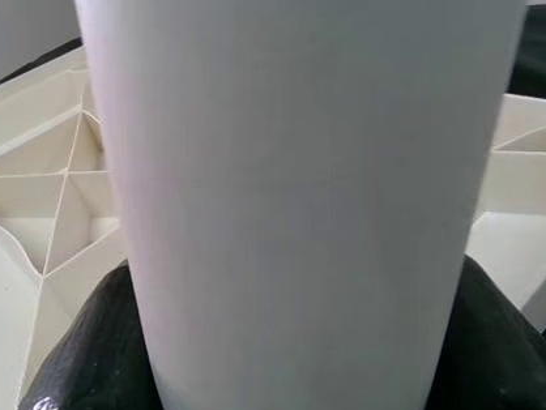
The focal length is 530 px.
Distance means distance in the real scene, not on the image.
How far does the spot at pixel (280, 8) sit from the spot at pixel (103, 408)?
4.4 centimetres
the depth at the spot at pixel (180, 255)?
5.2 centimetres
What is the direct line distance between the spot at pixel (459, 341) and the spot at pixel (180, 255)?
3.4 centimetres
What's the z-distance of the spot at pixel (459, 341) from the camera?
6.2 centimetres
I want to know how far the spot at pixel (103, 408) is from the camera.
5.4 centimetres
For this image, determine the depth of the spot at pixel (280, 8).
4.6 centimetres
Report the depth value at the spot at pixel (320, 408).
5.6 centimetres
